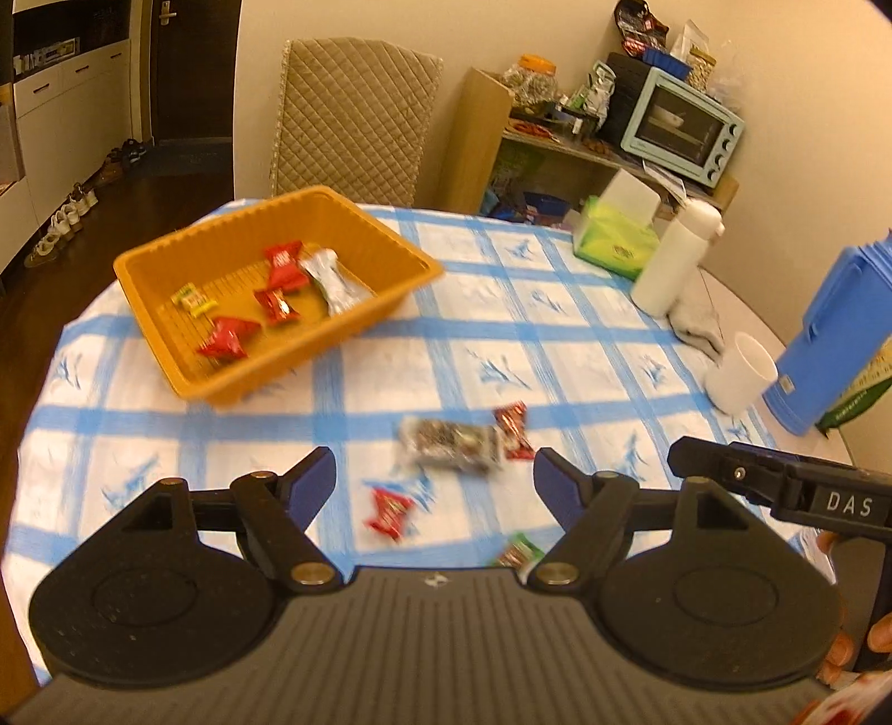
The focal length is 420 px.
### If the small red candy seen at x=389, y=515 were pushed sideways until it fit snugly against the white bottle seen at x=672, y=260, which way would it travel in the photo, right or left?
right

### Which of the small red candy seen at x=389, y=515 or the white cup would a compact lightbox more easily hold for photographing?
the small red candy

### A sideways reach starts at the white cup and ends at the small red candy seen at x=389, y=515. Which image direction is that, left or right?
left

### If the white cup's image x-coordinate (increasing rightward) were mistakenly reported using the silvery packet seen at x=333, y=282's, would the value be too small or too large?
too small

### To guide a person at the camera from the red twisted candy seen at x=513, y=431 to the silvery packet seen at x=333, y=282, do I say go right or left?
left

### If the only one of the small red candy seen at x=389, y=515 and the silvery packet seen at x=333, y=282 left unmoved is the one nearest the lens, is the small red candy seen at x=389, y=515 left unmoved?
yes

